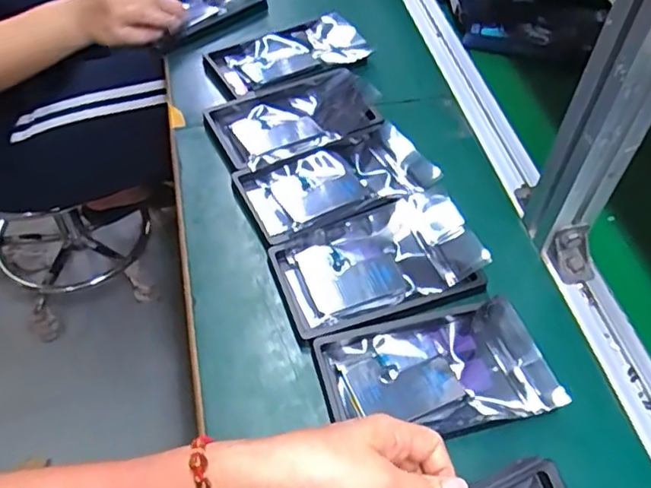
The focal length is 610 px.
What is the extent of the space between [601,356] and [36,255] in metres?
1.24

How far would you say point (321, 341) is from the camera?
459 millimetres

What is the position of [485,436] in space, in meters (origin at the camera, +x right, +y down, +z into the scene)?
(0.112, 0.135, 0.429)

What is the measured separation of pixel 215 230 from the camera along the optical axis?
1.726 ft

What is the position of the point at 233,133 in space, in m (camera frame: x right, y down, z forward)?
(-0.091, -0.109, 0.599)

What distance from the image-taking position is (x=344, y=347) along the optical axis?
0.46 m

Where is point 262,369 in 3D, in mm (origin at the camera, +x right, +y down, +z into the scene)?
(-47, 93, 454)

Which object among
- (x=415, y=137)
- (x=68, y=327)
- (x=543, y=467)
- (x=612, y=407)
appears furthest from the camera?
(x=68, y=327)

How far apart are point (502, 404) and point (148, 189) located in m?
1.01

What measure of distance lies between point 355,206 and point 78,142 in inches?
20.79

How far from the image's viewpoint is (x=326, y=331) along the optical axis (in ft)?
1.53

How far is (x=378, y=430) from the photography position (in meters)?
0.35

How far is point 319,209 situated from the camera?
54.0 centimetres

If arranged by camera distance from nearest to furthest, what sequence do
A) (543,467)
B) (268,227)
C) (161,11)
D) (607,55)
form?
(543,467) < (607,55) < (268,227) < (161,11)

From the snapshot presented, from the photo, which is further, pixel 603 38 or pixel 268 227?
pixel 268 227

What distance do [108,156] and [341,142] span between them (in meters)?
0.47

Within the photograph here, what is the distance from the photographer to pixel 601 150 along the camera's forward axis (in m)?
0.44

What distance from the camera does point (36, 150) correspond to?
34.09 inches

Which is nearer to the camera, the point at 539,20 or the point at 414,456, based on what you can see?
the point at 414,456

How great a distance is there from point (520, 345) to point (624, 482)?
0.11 m

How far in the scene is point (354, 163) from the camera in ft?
1.91

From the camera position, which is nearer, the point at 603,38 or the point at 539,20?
the point at 603,38

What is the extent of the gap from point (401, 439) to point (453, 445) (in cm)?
8.3
